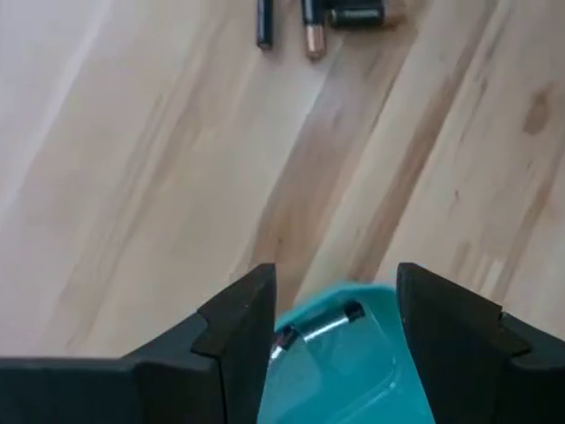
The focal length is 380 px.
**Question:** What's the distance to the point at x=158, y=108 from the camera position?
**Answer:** approximately 24.0 centimeters

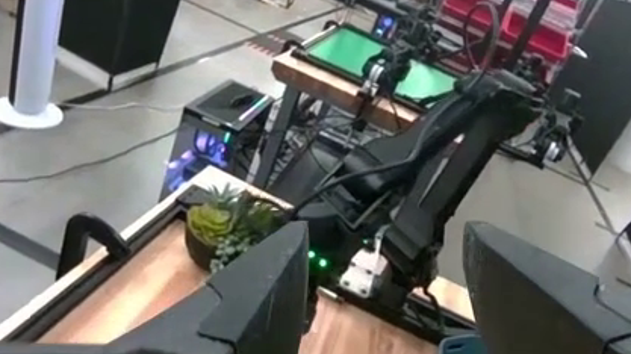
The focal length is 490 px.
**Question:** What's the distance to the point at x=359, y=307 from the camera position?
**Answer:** approximately 78.3 centimeters

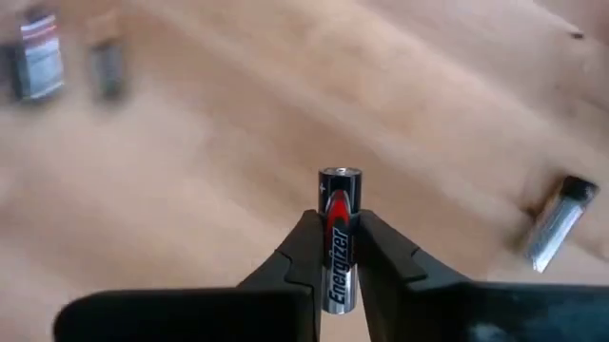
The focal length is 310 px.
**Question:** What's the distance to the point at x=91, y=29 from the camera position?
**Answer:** approximately 17.0 centimeters

